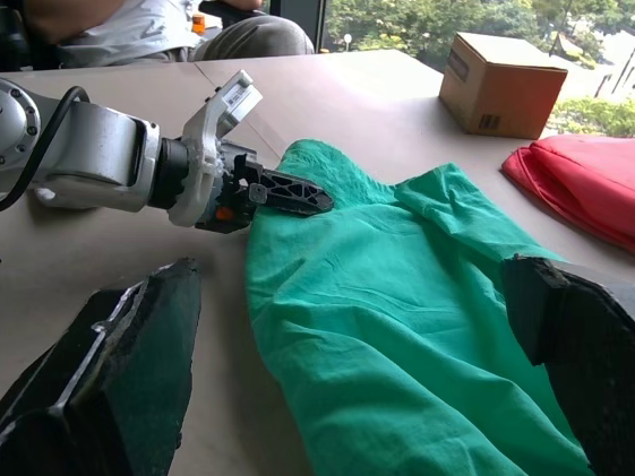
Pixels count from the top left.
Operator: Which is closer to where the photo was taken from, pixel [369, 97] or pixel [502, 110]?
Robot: pixel [502, 110]
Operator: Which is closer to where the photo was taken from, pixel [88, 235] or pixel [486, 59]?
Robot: pixel [88, 235]
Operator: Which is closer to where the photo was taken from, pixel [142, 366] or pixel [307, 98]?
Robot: pixel [142, 366]
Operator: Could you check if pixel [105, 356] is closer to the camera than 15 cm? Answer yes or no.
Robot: yes
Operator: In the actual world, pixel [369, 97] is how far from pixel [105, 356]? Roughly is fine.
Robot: about 63 cm
